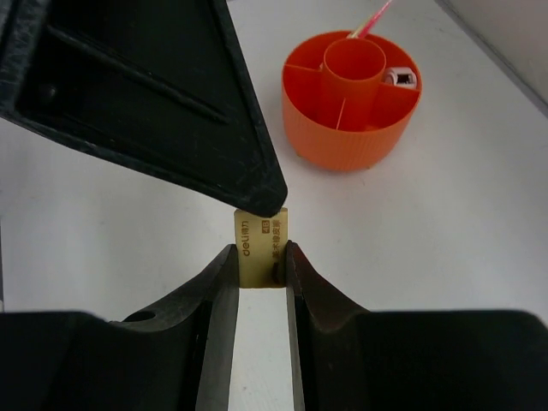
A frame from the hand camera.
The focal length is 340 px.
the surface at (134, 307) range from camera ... 35.3 cm.
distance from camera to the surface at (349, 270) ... 36.4 cm.
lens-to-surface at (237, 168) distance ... 10.7 cm.
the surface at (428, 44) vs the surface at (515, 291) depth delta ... 16.0 cm.
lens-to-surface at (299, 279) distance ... 10.0 cm.
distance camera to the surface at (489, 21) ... 51.7 cm.
